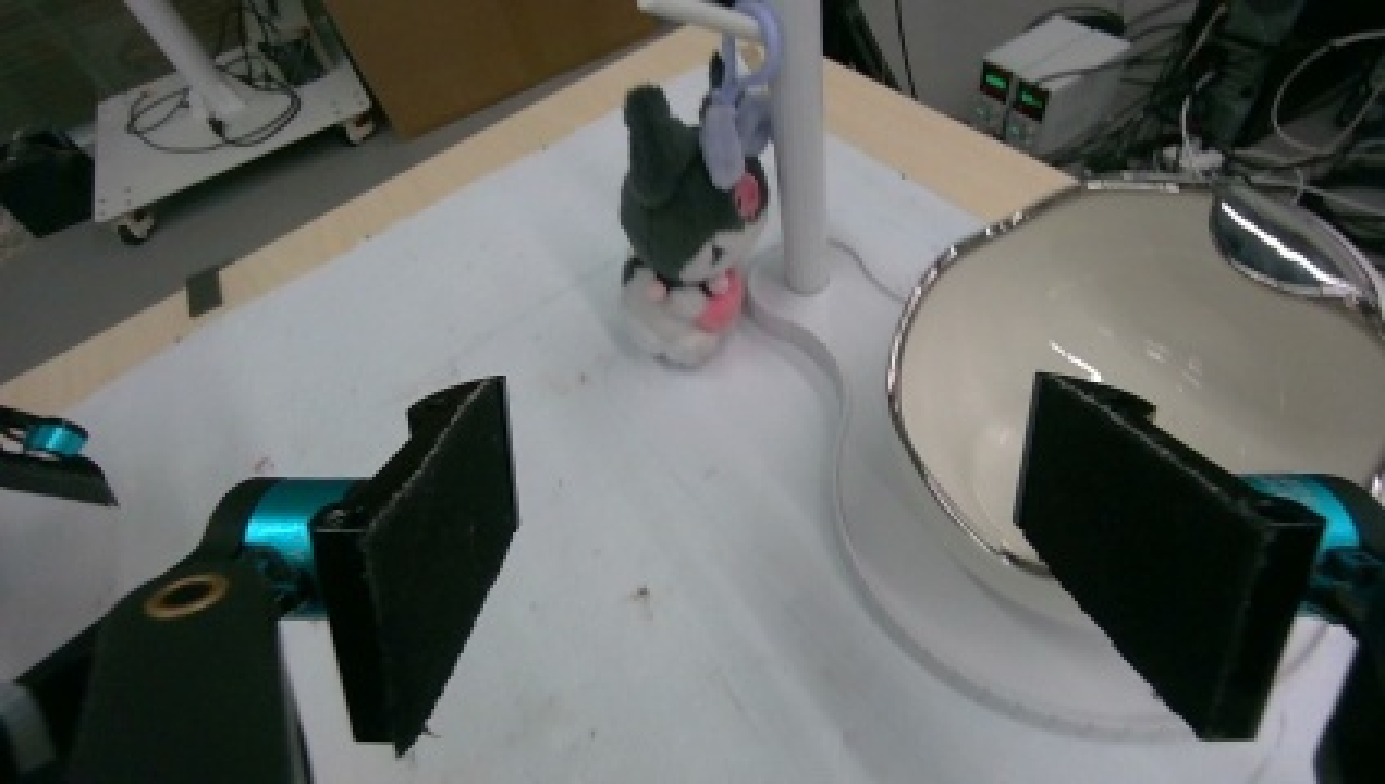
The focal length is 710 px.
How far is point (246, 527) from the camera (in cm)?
7.0
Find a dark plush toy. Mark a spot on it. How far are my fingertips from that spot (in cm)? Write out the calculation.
Where the fingertips would meet: at (747, 446), depth ≈ 11.2 cm
Dark plush toy: at (694, 220), depth ≈ 26.9 cm
Forward = object depth - fingertip depth = 26.9 - 11.2 = 15.7 cm
Right of the fingertips ≈ -0.7 cm
Down from the fingertips ≈ -7.4 cm
Distance = √(forward² + right² + down²) = √(15.7² + (-0.7)² + (-7.4)²) = 17.4 cm
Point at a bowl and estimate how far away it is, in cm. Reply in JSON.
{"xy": [1092, 292], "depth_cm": 23.9}
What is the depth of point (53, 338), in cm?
151.9
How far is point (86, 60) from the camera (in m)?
2.08
